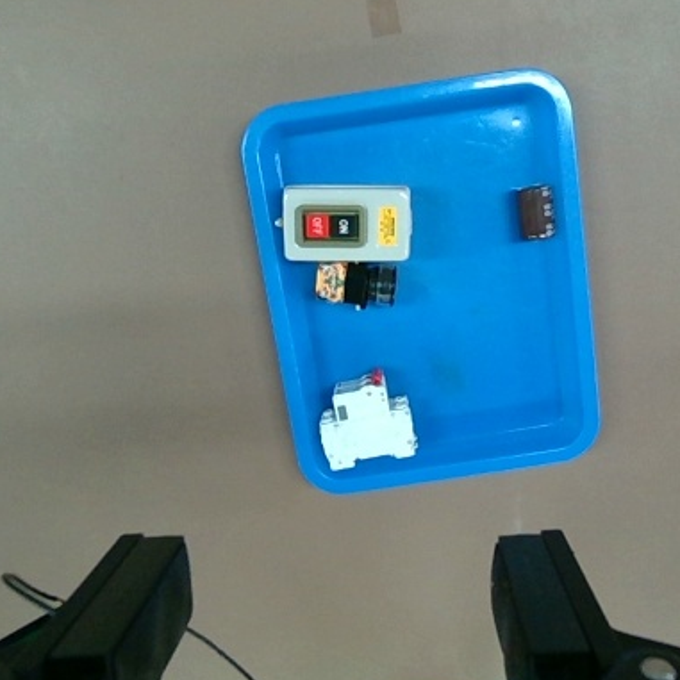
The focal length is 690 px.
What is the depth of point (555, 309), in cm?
59.3
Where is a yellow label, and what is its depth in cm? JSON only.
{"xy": [386, 234], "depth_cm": 52.8}
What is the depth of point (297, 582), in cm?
64.6
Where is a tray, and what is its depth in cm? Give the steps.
Location: (484, 338)
Edge pixels: (400, 88), (457, 475)
Apparent size = √((457 - 400)² + (475 - 88)²) = 391 px
Actual size ≈ 32.4 cm
Distance = focal length · actual size / apparent size = 690 · 32.4 / 391 = 57.2 cm
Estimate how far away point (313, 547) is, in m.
0.64
